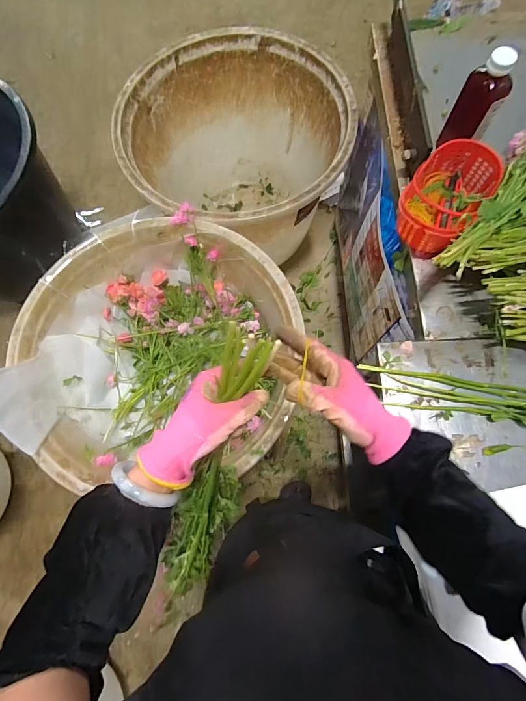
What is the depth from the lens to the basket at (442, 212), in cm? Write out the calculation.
Opposite edges: (484, 144), (406, 246)
Physical span parallel to the image plane: about 24.1 cm
Apparent span = sqrt((484 - 406)^2 + (246 - 144)^2) = 128 px
Focal length: about 360 px
Depth = focal length * physical span / apparent span = 360 * 24.1 / 128 = 67.8 cm
